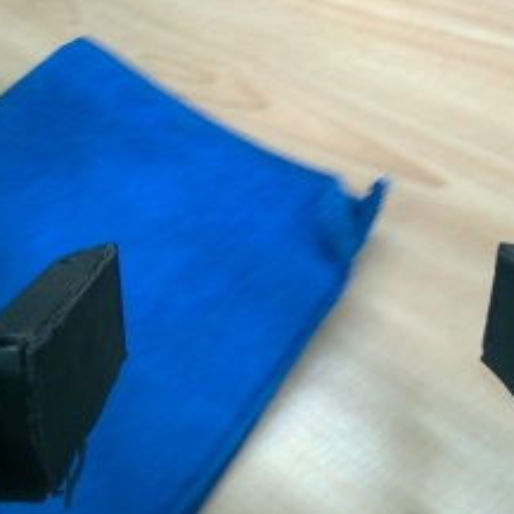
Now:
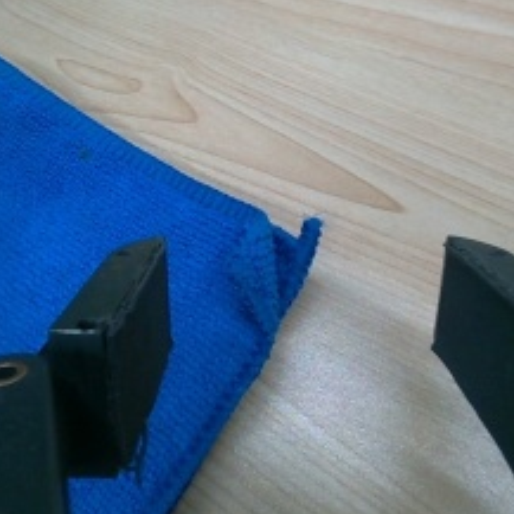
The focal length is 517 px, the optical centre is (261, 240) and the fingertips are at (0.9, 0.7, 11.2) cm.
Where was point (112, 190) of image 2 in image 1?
[197, 161]
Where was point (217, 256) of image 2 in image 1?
[296, 211]
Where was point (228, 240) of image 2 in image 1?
[305, 199]
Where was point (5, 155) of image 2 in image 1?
[99, 132]
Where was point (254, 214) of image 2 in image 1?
[324, 180]
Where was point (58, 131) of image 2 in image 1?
[150, 110]
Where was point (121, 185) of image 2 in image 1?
[206, 157]
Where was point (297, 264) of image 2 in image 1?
[365, 218]
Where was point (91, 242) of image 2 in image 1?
[176, 205]
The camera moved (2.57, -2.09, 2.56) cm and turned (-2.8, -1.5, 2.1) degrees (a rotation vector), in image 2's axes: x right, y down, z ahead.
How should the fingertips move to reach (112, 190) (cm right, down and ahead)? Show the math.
Same point in image 1: (197, 161)
Lens distortion: small
Corrected for the turn = (197, 161) rotated by (2.8, 1.5, -2.1) degrees = (207, 137)
Disparity in x = 207 − 112 = 95 px
Pixels from centre = 207 − 261 = -54 px
Depth = (focal length × move right − pixels from centre × move ahead) ÷ disparity = (517 × 2.57 − (-54) × 2.56) ÷ 95 = (1328.69 − (-138.24)) ÷ 95 = 1466.93 ÷ 95 = 15.4 cm
Right of the camera = (x − centre x) × depth ÷ focal length = (112 − 261) × 15.4 ÷ 517 = -4.4 cm
Down from the camera = (y − centre y) × depth ÷ focal length = (190 − 240) × 15.4 ÷ 517 = -1.5 cm
From the fingertips = (right, down, depth) − fingertips = (-4.4, -1.5, 15.4) − (0.9, 0.7, 11.2) = (-5.3, -2.2, 4.2) cm
Between the fingers? no
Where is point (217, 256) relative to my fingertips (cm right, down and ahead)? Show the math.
Same point in image 1: (296, 211)
Lens distortion: small
Corrected for the turn = (296, 211) rotated by (2.8, 1.5, -2.1) degrees = (308, 184)
Disparity in x = 308 − 217 = 91 px
Pixels from centre = 308 − 261 = 47 px
Depth = (focal length × move right − pixels from centre × move ahead) ÷ disparity = (517 × 2.57 − 47 × 2.56) ÷ 91 = (1328.69 − 120.32) ÷ 91 = 1208.37 ÷ 91 = 13.3 cm
Right of the camera = (x − centre x) × depth ÷ focal length = (217 − 261) × 13.3 ÷ 517 = -1.1 cm
Down from the camera = (y − centre y) × depth ÷ focal length = (256 − 240) × 13.3 ÷ 517 = 0.4 cm
From the fingertips = (right, down, depth) − fingertips = (-1.1, 0.4, 13.3) − (0.9, 0.7, 11.2) = (-2.0, -0.3, 2.1) cm
Between the fingers? no
